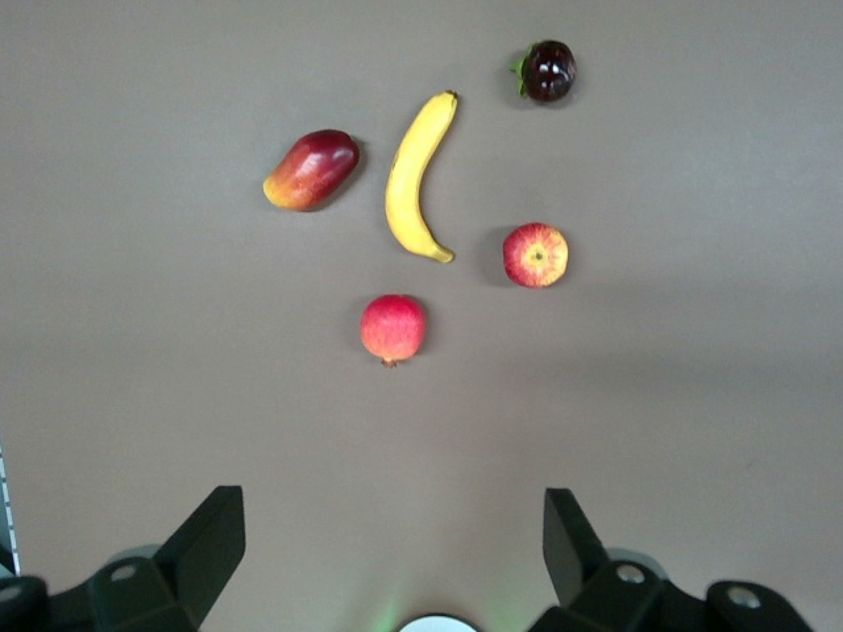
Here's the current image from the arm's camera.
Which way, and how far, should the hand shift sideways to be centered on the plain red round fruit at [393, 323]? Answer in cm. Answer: Close to 2.8cm left.
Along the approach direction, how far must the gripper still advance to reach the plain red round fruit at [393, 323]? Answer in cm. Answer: Something like 42.4cm.
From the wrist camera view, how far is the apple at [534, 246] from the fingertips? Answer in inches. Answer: Distance is 17.1in.
